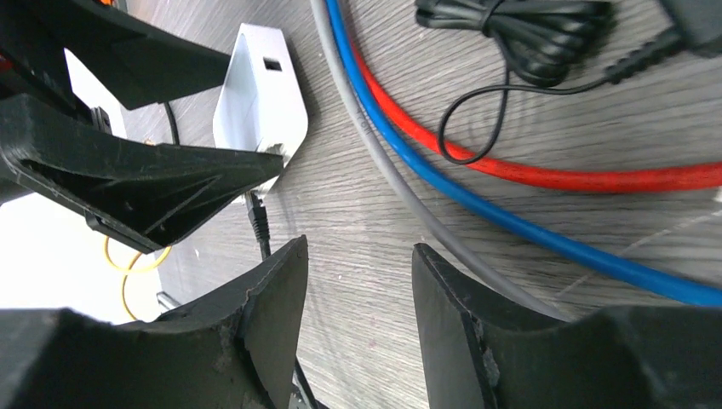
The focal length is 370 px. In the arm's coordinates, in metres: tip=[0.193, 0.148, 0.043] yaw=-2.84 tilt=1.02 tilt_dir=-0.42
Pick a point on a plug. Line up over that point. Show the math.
Plug: at (702, 33)
Spot straight below the gripper: (412, 230)
Gap right in the picture ≈ 0.091 m
Gap up in the picture ≈ 0.070 m
Picture right, in the arm's axes = (cos(yaw), sin(yaw)) = (cos(-2.84), sin(-2.84)) = (-0.955, -0.297)
Picture up, in the arm's axes = (-sin(yaw), cos(yaw)) = (0.297, -0.955)
Move = gap right · picture right + gap up · picture up = 0.091 · (-0.955, -0.297) + 0.070 · (0.297, -0.955) = (-0.066, -0.094) m
Goal = tip + move = (0.193, 0.148) + (-0.066, -0.094) = (0.127, 0.054) m
Distance to move = √((-0.066)² + (-0.094)²) = 0.115 m
Already lined up (within 0.02 m)? 0.115 ≥ 0.02, so no
